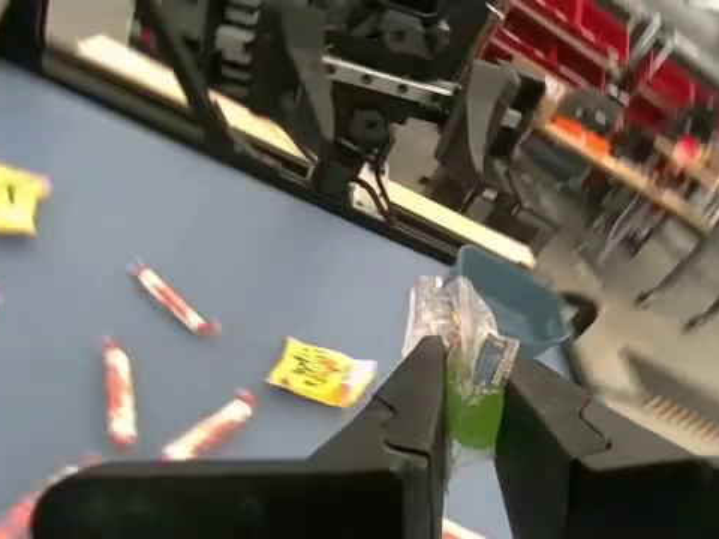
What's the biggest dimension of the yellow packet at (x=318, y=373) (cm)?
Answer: 7.5
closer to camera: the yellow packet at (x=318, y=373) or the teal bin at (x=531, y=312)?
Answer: yellow packet
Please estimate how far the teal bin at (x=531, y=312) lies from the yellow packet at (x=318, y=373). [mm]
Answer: 345
